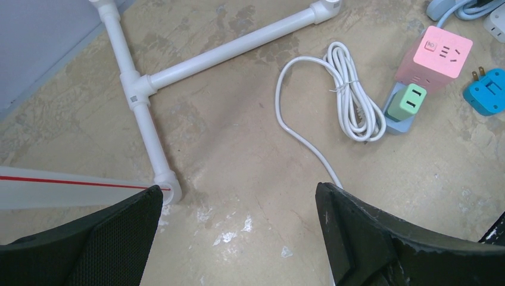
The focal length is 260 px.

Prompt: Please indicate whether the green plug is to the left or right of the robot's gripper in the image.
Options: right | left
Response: right

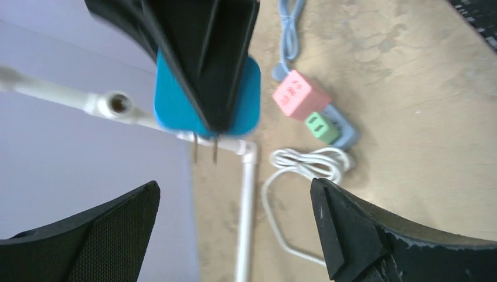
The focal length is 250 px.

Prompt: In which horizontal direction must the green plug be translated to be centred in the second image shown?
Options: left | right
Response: left

